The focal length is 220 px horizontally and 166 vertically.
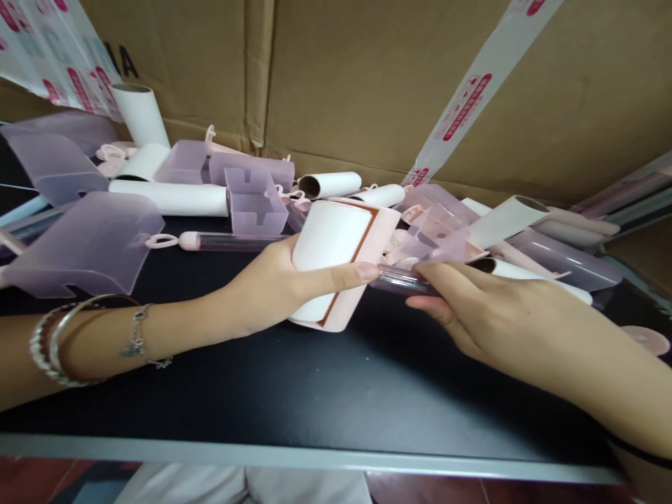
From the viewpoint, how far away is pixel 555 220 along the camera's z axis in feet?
1.368

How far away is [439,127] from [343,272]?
0.321 meters

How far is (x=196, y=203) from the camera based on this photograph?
0.211 metres

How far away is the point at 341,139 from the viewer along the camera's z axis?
31.6 cm

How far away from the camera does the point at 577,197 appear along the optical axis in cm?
42.8

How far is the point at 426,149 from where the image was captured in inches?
13.21

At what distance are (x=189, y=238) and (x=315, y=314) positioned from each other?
0.459 feet

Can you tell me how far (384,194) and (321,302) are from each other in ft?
0.798

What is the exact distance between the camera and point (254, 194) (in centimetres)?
28.4

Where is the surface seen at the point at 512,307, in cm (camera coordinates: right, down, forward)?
(8.9, 3.8, 12.9)

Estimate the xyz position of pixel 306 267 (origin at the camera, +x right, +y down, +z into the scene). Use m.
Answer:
(-0.020, 0.014, 0.145)

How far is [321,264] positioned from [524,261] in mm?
304

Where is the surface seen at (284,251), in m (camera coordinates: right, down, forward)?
(-0.035, -0.001, 0.147)

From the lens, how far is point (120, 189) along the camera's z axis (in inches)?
7.08

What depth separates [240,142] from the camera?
0.306 meters

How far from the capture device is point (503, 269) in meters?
0.263
